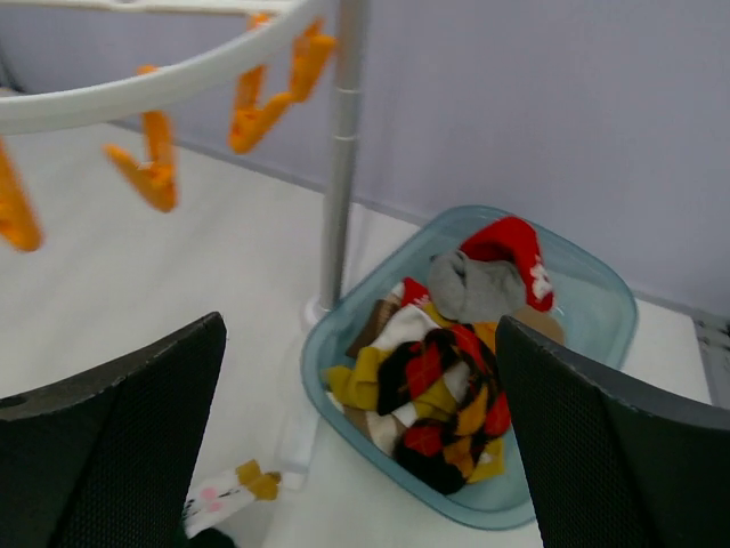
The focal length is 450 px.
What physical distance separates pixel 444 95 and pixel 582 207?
0.23 metres

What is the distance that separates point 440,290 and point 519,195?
208 mm

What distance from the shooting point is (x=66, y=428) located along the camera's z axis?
0.07m

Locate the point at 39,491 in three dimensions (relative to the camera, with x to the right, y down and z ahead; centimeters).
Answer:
(-4.9, 3.3, 6.7)

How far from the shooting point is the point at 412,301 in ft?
1.59

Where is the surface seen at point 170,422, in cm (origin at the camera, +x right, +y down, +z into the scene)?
(-4.8, 3.7, 11.0)

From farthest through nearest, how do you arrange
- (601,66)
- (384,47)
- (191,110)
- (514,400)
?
(191,110) → (384,47) → (601,66) → (514,400)

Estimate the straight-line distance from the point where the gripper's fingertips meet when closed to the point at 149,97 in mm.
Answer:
132

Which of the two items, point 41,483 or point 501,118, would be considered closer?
point 41,483

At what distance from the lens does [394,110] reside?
21.63 inches

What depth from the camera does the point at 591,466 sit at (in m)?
0.09

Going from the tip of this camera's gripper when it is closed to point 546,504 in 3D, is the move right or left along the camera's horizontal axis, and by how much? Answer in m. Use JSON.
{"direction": "right", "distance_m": 0.047}

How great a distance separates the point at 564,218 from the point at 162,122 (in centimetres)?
53.2

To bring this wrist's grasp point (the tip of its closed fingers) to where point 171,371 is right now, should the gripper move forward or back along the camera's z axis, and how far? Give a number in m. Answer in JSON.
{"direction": "back", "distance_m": 0.039}

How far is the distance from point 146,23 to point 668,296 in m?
0.80

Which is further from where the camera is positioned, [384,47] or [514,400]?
[384,47]

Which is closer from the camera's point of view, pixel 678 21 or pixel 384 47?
pixel 678 21

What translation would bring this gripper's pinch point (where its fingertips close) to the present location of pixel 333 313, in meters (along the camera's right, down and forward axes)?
(-0.029, 0.021, 0.287)

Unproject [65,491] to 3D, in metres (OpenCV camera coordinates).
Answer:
(-0.049, 0.036, 0.072)

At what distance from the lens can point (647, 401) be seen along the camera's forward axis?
7.9 centimetres

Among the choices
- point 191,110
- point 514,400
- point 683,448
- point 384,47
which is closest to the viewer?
point 683,448

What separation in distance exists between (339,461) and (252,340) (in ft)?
0.51

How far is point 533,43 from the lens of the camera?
17.81 inches

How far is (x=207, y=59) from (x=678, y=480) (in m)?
0.21

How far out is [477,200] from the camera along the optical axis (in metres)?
0.61

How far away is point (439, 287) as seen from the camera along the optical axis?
473 millimetres

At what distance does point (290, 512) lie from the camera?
0.39 meters
